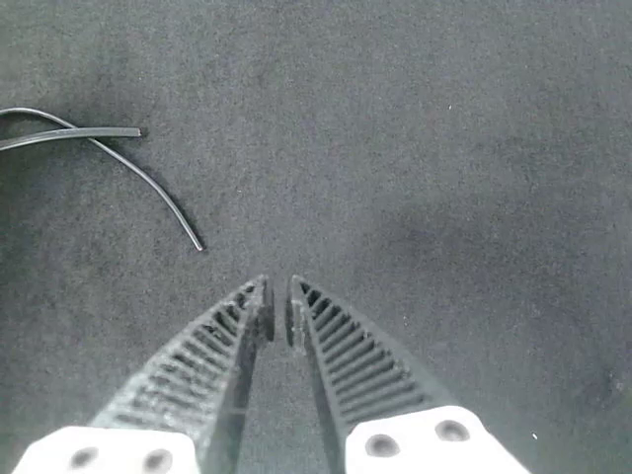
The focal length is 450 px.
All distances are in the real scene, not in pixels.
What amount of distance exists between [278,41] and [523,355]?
0.189m

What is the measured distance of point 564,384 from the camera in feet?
0.672

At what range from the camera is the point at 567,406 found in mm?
204

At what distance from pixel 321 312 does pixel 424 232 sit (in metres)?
0.109

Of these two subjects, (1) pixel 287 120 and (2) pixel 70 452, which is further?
(1) pixel 287 120

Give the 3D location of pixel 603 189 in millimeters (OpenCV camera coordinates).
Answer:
(140, -20, 215)

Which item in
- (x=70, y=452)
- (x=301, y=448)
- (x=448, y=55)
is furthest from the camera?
(x=448, y=55)

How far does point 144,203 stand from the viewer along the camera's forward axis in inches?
8.37

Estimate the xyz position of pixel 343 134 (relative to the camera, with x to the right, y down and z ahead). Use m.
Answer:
(0.016, -0.046, 0.217)

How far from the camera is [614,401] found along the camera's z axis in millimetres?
204

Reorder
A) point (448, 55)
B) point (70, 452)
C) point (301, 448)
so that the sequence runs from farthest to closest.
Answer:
point (448, 55)
point (301, 448)
point (70, 452)

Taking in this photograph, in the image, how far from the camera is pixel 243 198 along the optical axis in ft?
0.699

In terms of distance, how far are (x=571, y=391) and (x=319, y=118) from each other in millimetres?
172

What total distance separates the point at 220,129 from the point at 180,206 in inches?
1.65

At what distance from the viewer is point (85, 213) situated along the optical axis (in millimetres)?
212

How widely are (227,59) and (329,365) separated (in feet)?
0.570

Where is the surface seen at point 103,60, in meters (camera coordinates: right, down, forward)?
(-0.101, -0.083, 0.220)

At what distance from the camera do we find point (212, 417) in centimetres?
8.2

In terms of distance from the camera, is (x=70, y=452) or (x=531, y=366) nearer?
(x=70, y=452)

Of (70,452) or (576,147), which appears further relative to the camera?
(576,147)

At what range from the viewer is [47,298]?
0.680 ft

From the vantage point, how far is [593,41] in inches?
8.81

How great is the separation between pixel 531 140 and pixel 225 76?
152mm
